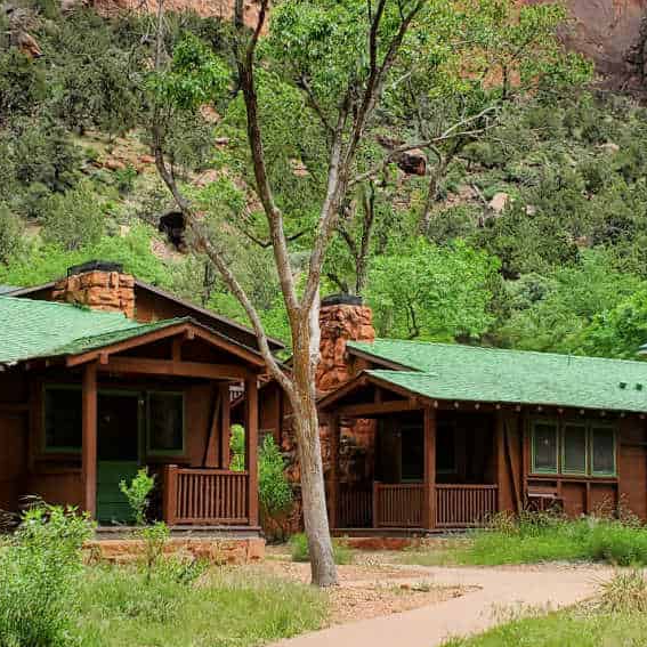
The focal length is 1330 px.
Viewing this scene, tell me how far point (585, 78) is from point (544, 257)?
76.3 feet

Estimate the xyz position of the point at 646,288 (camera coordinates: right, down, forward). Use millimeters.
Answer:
(10680, -1206, 44686)

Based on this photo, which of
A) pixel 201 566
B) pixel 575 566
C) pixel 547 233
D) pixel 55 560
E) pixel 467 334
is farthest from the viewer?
pixel 547 233

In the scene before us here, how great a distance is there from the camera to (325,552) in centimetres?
1726

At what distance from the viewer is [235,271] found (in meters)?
43.4

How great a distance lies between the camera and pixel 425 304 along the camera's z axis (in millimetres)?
38173

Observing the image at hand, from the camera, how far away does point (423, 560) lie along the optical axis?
72.4ft

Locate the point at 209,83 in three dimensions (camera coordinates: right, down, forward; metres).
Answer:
(-1.55, -3.26, 17.94)

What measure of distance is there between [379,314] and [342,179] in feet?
65.2

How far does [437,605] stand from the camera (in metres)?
15.2

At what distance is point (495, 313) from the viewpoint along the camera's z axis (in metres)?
51.8

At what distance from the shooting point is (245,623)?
12792mm

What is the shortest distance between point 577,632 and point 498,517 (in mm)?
13928

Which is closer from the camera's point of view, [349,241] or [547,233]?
[349,241]

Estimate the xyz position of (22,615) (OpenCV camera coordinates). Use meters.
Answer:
(-2.05, 1.97, 9.21)

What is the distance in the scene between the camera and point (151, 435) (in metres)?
22.2

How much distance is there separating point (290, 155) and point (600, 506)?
53.5ft

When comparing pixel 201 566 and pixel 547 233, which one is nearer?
pixel 201 566

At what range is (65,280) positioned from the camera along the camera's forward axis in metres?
25.8

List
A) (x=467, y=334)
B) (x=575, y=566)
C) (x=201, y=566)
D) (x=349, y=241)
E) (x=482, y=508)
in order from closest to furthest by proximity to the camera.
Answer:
(x=201, y=566), (x=575, y=566), (x=482, y=508), (x=349, y=241), (x=467, y=334)

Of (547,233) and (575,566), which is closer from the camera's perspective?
(575,566)

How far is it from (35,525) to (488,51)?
91.2 feet

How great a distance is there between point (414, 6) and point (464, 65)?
680 inches
